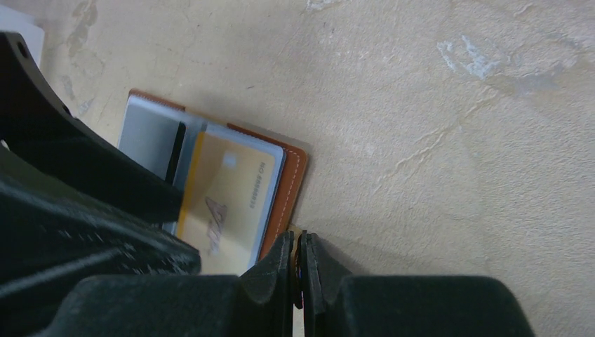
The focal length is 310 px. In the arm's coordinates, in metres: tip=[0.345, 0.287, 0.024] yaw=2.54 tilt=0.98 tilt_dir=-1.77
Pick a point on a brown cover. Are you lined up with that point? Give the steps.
Brown cover: pixel (296, 156)
Going straight down, the gripper lands at: (308, 224)
Error right in the picture: about -0.004 m
Error up in the picture: about 0.035 m
Picture right, in the arm's axes = (cos(yaw), sin(yaw)) = (cos(2.54), sin(2.54)) = (-0.824, 0.566)
Picture up, in the arm's axes = (-sin(yaw), cos(yaw)) = (-0.566, -0.824)
Move = error right * picture right + error up * picture up = -0.004 * (-0.824, 0.566) + 0.035 * (-0.566, -0.824) = (-0.017, -0.031) m
Target = tip + move = (0.345, 0.287) + (-0.017, -0.031) = (0.328, 0.256) m
Distance to move = sqrt((-0.017)^2 + (-0.031)^2) = 0.035 m
Lined up (within 0.02 m)? 0.035 >= 0.02, so no
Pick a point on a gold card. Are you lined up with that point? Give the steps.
Gold card: pixel (230, 175)
Going straight down, the gripper lands at: (308, 224)
Error right in the picture: about -0.042 m
Error up in the picture: about 0.026 m
Picture right, in the arm's axes = (cos(yaw), sin(yaw)) = (cos(2.54), sin(2.54)) = (-0.824, 0.566)
Picture up, in the arm's axes = (-sin(yaw), cos(yaw)) = (-0.566, -0.824)
Move = error right * picture right + error up * picture up = -0.042 * (-0.824, 0.566) + 0.026 * (-0.566, -0.824) = (0.020, -0.045) m
Target = tip + move = (0.345, 0.287) + (0.020, -0.045) = (0.365, 0.242) m
Distance to move = sqrt(0.020^2 + (-0.045)^2) = 0.049 m
Lined up (within 0.02 m)? 0.049 >= 0.02, so no
